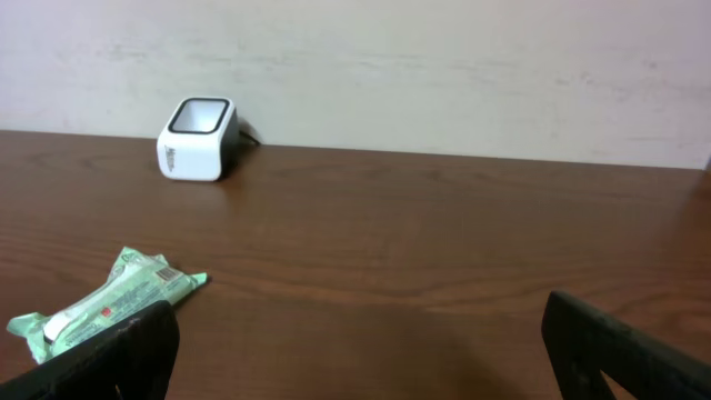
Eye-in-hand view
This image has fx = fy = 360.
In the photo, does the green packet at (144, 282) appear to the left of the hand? Yes
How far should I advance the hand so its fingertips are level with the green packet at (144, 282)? 6.5 in
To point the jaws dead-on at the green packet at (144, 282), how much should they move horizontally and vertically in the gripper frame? Left: 6.7 in, then down: 4.5 in
